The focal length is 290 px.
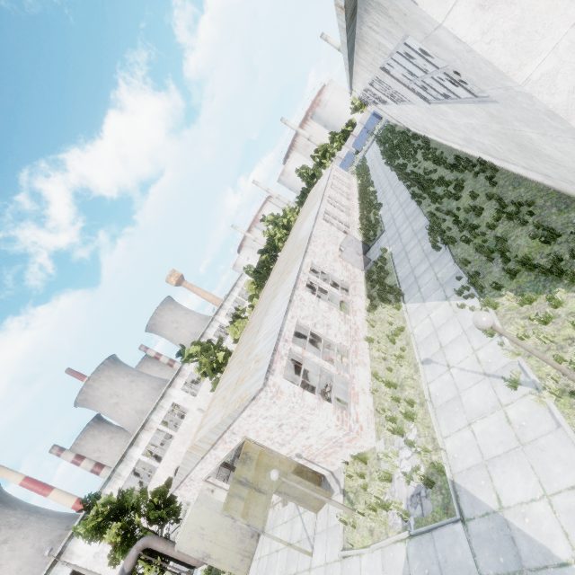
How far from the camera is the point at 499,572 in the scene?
18.8 feet

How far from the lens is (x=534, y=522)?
5.67 m

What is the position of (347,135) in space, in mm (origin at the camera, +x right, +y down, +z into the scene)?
(15560, -39660, 74875)

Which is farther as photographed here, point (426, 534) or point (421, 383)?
point (421, 383)

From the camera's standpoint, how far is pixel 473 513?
6.71m

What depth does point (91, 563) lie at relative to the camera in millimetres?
27547

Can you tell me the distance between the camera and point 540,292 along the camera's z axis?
8.09 metres

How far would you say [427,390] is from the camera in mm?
9914

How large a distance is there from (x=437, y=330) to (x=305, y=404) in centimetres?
580

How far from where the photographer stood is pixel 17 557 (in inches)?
3054

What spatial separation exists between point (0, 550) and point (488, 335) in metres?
128

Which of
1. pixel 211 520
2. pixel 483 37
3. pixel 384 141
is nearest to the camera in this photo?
pixel 483 37

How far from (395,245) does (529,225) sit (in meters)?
9.52

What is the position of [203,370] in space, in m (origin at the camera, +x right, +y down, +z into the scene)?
(-8.43, 8.34, 28.84)

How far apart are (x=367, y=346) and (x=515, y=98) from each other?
12355mm

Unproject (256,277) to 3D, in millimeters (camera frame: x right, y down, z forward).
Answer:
(-4730, -1577, 43875)

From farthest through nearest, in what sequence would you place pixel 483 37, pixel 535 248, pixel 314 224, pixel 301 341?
pixel 301 341 → pixel 314 224 → pixel 535 248 → pixel 483 37

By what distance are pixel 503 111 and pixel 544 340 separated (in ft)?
18.1

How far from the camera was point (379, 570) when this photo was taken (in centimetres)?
808

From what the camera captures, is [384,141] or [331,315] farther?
[384,141]

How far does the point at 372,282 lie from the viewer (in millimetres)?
19453

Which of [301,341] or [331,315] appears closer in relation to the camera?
[331,315]

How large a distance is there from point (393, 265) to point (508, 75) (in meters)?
14.2
